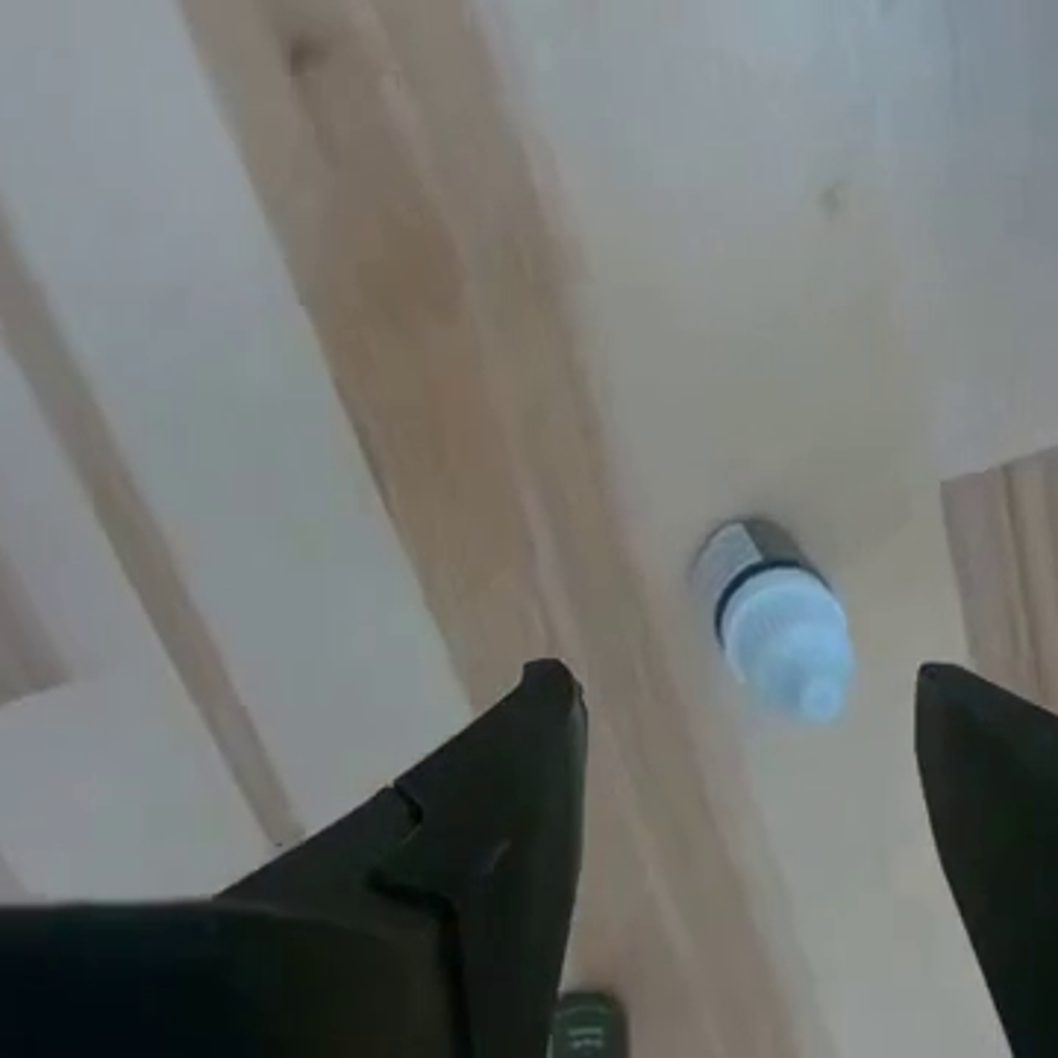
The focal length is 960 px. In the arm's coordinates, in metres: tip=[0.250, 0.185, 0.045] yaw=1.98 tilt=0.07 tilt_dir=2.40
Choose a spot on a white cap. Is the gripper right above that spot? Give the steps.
White cap: pixel (786, 618)
Going straight down, the gripper lands at: (711, 561)
Offset right in the image ≈ 0.008 m
Offset up in the image ≈ -0.001 m
Image right, in the arm's axes = (cos(yaw), sin(yaw)) = (cos(1.98), sin(1.98)) = (-0.398, 0.917)
Image up, in the arm's axes = (-sin(yaw), cos(yaw)) = (-0.917, -0.398)
Move = offset right · image right + offset up · image up = 0.008 · (-0.398, 0.917) + (-0.001) · (-0.917, -0.398) = (-0.002, 0.008) m
Goal = tip + move = (0.250, 0.185) + (-0.002, 0.008) = (0.248, 0.193) m
Length of the move = √((-0.002)² + 0.008²) = 0.008 m
Lined up (within 0.02 m)? 0.008 < 0.02, so yes
